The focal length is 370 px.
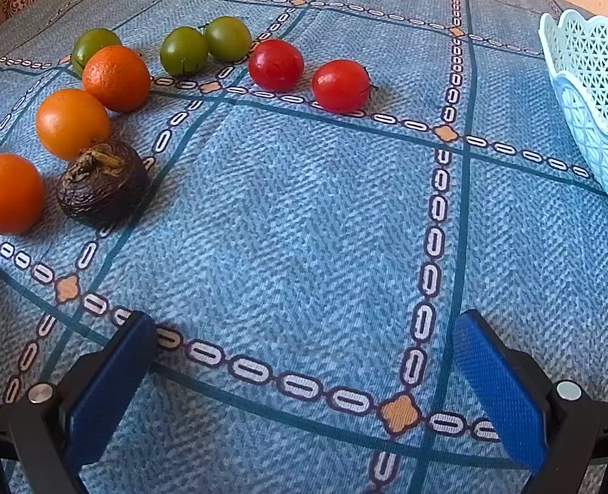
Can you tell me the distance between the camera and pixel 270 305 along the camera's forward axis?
0.396 feet

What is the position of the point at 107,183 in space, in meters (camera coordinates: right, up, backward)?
(-0.075, 0.023, -0.124)

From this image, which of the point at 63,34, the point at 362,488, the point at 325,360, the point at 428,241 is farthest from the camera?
the point at 63,34

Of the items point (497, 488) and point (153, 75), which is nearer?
point (497, 488)

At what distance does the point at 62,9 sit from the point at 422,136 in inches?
14.95

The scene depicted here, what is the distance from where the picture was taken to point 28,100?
17.3 centimetres

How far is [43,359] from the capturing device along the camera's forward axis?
0.345 feet

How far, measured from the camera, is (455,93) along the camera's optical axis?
0.18 metres

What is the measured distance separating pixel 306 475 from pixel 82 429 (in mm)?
63

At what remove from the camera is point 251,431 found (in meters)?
0.10

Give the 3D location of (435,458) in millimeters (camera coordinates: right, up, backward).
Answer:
(40, -65, -93)

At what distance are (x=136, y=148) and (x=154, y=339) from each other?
0.10m

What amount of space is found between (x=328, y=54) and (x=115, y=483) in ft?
0.77

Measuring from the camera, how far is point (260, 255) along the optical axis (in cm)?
13.0

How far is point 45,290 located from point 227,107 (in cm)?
12.4

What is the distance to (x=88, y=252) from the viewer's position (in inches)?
5.10

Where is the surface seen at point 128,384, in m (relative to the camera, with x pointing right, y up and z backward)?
(-0.048, -0.039, -0.088)

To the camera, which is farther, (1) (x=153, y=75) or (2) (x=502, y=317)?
(1) (x=153, y=75)

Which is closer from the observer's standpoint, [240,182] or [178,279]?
[178,279]

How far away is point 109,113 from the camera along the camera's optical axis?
17.2 cm

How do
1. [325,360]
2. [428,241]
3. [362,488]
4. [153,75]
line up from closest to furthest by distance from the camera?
[362,488] → [325,360] → [428,241] → [153,75]

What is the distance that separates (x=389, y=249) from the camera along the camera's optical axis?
0.431 feet

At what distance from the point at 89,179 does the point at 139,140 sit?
0.153 feet
